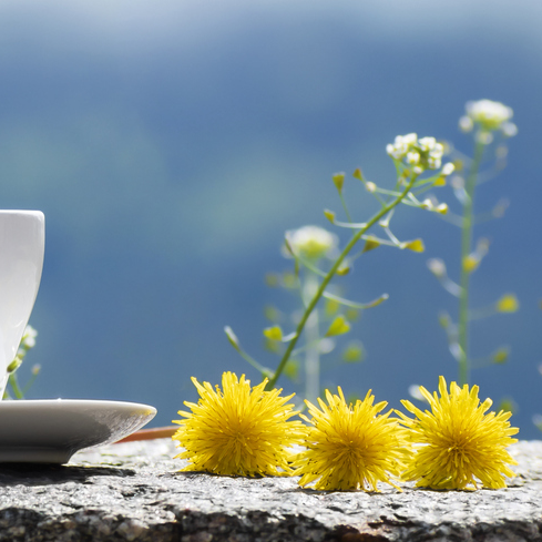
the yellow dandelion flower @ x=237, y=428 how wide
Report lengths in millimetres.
roughly 34 millimetres
